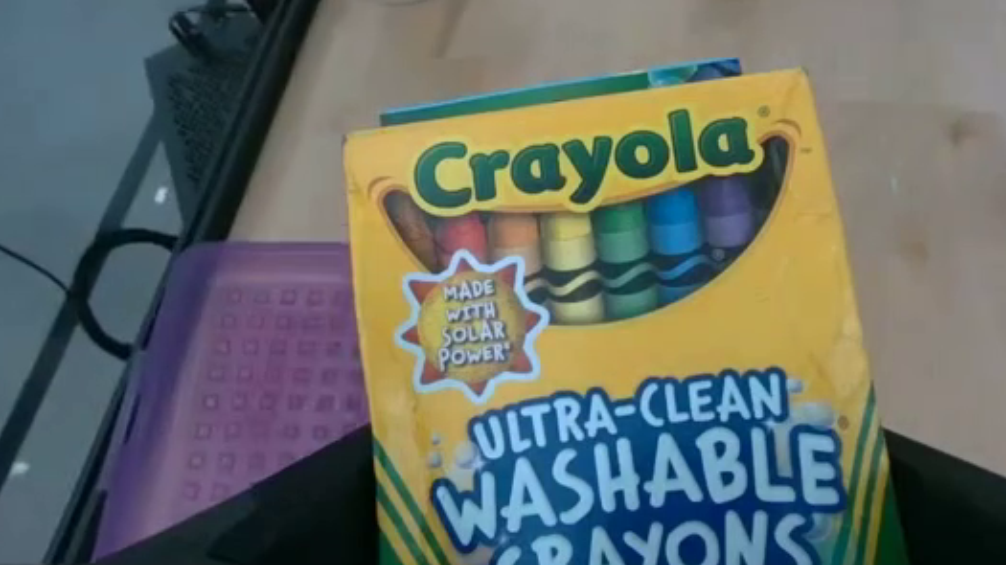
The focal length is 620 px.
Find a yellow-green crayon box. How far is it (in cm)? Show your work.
Pixel: (612, 382)
Edge pixels: (370, 402), (866, 359)
Size in pixels = √((866 - 370)² + (402 - 359)²) = 498 px
Real size ≈ 6.8 cm
Distance from the camera = focal length · real size / size in pixels = 620 · 6.8 / 498 = 8.5 cm
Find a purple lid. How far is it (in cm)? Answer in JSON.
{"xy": [250, 382], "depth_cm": 36.9}
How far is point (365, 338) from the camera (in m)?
0.09
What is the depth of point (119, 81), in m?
1.94
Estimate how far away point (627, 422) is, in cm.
8.3
